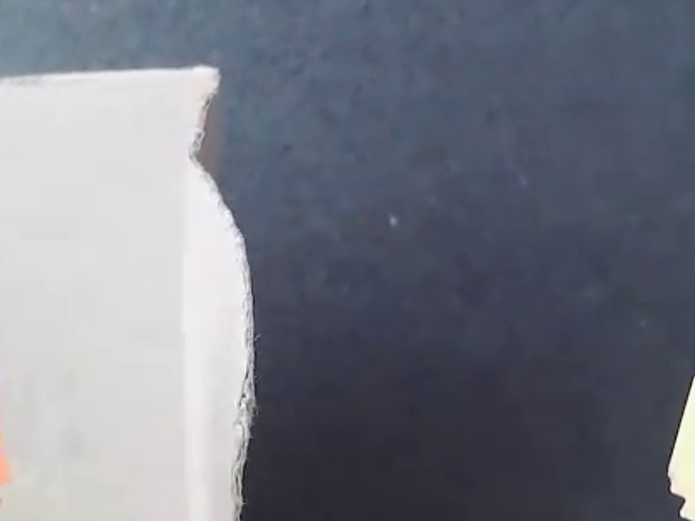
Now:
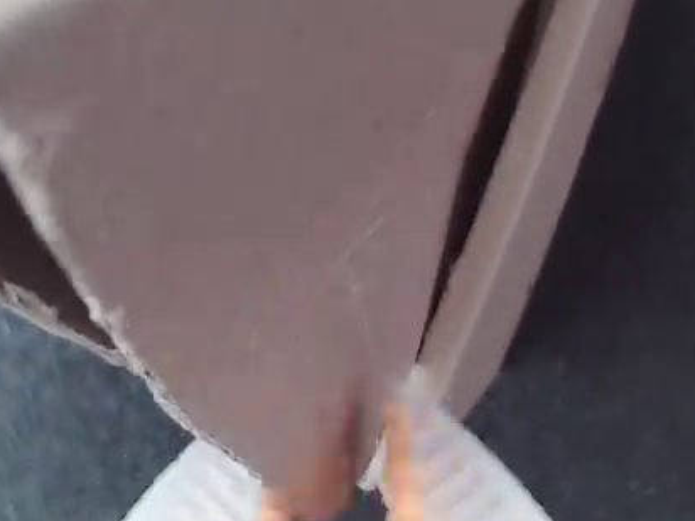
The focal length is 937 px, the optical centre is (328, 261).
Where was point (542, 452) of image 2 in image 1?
out of view
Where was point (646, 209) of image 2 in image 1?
out of view
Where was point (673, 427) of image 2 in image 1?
out of view
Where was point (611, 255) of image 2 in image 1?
out of view
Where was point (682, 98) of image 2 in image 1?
out of view
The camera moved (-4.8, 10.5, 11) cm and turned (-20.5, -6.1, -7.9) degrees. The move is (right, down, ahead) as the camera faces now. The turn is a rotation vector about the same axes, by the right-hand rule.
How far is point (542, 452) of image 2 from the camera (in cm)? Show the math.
Match in image 1: out of view, so can't triangulate
Estimated depth: about 21.9 cm
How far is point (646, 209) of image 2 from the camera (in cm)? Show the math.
Match in image 1: out of view, so can't triangulate
Estimated depth: about 20.6 cm
